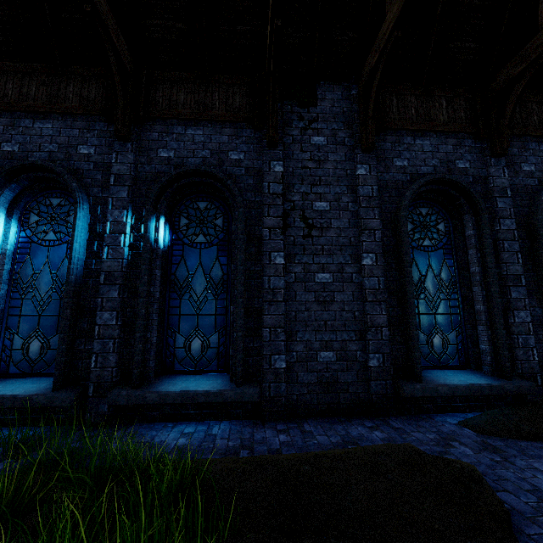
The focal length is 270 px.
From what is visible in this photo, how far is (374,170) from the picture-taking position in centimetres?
579

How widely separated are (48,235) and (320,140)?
19.6ft

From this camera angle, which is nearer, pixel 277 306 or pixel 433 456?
pixel 433 456

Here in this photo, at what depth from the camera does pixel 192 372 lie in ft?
17.3

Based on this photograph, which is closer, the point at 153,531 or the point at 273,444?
the point at 153,531

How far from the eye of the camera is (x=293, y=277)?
533 cm

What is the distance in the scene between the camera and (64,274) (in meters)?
5.41

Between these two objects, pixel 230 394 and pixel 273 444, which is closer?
pixel 273 444

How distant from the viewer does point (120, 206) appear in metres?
5.25

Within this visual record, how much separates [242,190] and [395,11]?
12.7 feet

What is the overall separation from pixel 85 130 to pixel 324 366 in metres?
6.70

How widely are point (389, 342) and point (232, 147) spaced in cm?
508

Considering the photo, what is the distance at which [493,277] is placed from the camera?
5367mm

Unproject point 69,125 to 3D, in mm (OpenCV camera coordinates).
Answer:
(-4099, -2977, 5523)

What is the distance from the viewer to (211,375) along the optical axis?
523 centimetres

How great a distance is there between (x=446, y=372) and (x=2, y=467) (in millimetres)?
7144

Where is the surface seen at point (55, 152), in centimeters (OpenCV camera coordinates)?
(-430, -237, 541)

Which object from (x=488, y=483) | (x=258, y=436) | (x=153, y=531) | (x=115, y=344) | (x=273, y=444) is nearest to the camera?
(x=153, y=531)

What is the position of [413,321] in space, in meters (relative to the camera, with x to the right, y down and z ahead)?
(2.66, 0.94, 5.07)

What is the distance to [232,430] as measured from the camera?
4379mm

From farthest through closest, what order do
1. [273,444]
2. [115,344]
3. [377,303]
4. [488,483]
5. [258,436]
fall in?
[377,303], [115,344], [258,436], [273,444], [488,483]

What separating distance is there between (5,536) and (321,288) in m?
4.74

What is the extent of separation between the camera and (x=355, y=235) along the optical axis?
5.57 metres
